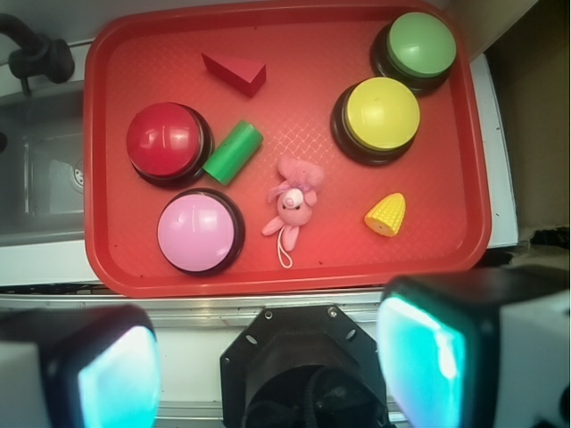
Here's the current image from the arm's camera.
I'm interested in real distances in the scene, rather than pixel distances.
Euclidean distance pixel (229, 157) to pixel (200, 66): 5 inches
pixel (477, 215) depth (from camera): 11 inches
camera depth of pixel (203, 303): 11 inches
3D dist pixel (33, 74) to pixel (247, 287): 13 inches
camera-to-pixel (33, 74) distance: 11 inches
camera-to-pixel (136, 218) distance: 11 inches
pixel (200, 66) camera depth: 12 inches
